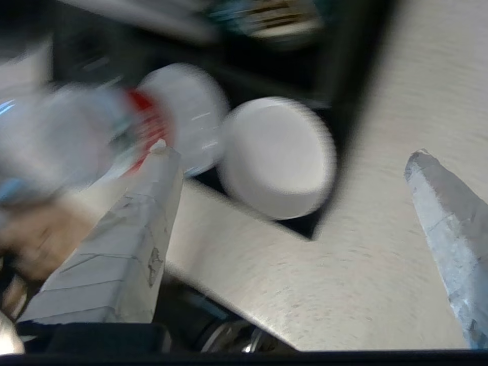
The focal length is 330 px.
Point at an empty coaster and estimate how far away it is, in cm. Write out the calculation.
Location: (277, 157)
Endpoints: (223, 149), (335, 168)
Apparent size = √((335 − 223)² + (168 − 149)²) = 114 px
Real size ≈ 9.9 cm
Depth = focal length × real size ÷ apparent size = 330 × 9.9 ÷ 114 = 28.7 cm
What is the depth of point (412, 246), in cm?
25.7
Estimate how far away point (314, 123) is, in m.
0.259
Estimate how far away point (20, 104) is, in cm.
18.2
